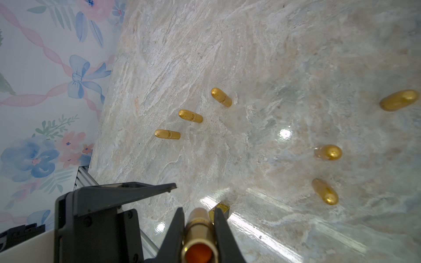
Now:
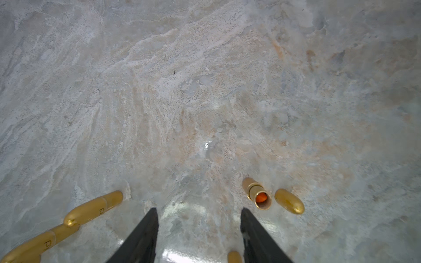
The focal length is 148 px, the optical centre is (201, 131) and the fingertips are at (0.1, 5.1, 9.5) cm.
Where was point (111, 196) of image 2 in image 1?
[223, 102]
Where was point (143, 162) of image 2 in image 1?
[249, 79]
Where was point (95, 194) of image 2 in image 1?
[213, 100]
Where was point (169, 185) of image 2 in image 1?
[268, 94]
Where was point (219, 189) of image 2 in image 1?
[314, 97]
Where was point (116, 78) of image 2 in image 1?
[234, 21]
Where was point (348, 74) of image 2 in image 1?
out of view
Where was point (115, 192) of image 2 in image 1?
[226, 99]
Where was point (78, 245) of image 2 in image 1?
[201, 130]
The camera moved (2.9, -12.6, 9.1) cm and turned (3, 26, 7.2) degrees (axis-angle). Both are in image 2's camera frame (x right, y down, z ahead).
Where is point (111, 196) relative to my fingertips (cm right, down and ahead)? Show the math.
Match in image 1: (223, 102)
Lens distortion: small
With the camera's turn undone = (223, 102) rotated by (-3, -26, -7.2) degrees = (151, 111)
Disparity in y = 111 - 196 = -85 px
Pixels from centre = 111 - 131 = -20 px
Depth = (focal length * move down - pixels from centre * move ahead) / disparity = (148 * (-12.6) - (-20) * 9.1) / (-85) = (-1864.8 - (-182)) / (-85) = -1682.8 / (-85) = 19.8 cm
Right of the camera ~ -12.1 cm
Down from the camera ~ 8.1 cm
From the fingertips = (right, down, depth) - fingertips = (-12.1, 8.1, 19.8) - (0.1, 5.1, 9.5) = (-12.2, 3.0, 10.3) cm
Between the fingers? no
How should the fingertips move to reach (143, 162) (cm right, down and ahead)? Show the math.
Match in image 1: (249, 79)
Lens distortion: small, but non-square pixels can throw off triangulation
Depth by eye ~ 21.3 cm
Right of the camera ~ -8.3 cm
Down from the camera ~ 4.2 cm
From the fingertips = (right, down, depth) - fingertips = (-8.3, 4.2, 21.3) - (0.1, 5.1, 9.5) = (-8.4, -0.9, 11.8) cm
Between the fingers? no
